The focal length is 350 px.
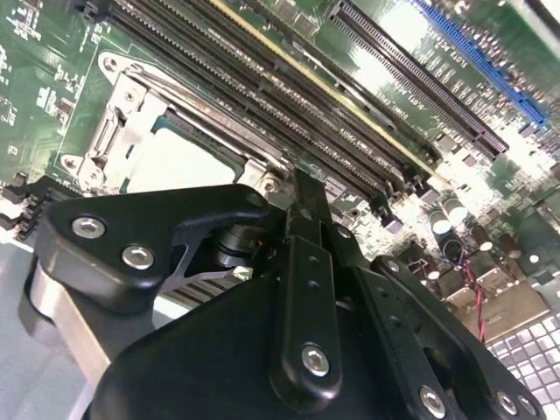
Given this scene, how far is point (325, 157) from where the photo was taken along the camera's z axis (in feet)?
0.51

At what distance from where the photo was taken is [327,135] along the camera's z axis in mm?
149

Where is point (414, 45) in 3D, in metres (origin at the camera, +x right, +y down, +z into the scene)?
(0.051, -0.061, 0.129)

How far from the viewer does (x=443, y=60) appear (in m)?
0.13

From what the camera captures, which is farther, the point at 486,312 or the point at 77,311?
the point at 486,312

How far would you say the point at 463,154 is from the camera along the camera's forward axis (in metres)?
0.15

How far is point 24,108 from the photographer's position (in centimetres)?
15.3

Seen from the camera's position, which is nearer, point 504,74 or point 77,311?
point 77,311

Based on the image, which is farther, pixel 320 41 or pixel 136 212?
pixel 320 41

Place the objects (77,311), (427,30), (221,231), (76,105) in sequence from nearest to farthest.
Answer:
(77,311) < (221,231) < (427,30) < (76,105)

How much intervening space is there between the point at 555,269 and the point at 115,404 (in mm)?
185

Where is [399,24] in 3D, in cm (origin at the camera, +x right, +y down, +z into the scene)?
(4.4, -6.7, 12.5)

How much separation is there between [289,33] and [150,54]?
55 millimetres

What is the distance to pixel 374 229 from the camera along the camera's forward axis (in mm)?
181

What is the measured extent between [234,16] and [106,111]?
0.07 metres

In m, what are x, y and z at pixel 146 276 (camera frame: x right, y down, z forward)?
(-0.026, 0.013, 0.068)

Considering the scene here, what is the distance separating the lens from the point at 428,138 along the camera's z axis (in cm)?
15.0

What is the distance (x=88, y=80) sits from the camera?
0.471ft

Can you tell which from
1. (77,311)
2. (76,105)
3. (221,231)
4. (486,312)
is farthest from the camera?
(486,312)

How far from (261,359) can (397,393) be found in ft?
0.09

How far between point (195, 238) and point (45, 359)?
0.434ft

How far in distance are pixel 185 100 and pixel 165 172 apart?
1.38 inches

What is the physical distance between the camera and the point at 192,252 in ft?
0.32
